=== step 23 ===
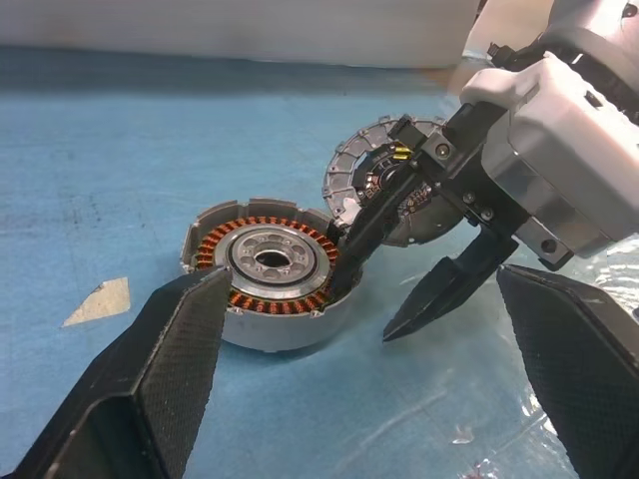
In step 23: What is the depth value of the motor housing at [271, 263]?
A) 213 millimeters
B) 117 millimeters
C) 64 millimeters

A

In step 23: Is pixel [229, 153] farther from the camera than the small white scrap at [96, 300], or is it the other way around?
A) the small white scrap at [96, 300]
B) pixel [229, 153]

B

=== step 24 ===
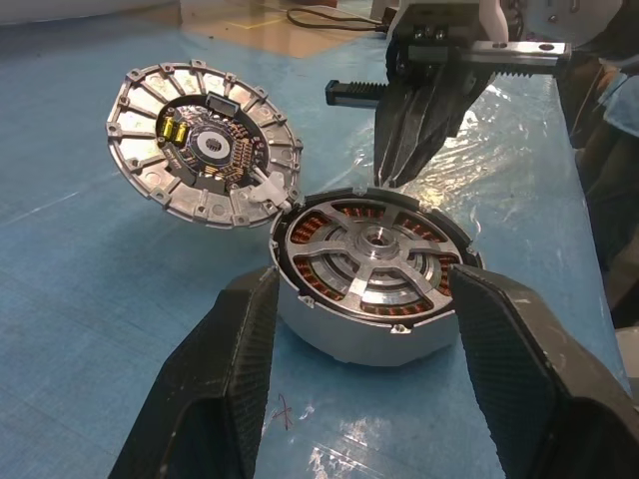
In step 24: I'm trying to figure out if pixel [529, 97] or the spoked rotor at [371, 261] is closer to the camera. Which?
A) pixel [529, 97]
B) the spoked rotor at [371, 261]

B

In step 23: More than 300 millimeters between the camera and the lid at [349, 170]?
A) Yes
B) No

B

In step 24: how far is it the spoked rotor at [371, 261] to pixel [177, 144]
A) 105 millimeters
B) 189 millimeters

A

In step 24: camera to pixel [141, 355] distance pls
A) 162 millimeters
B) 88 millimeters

A

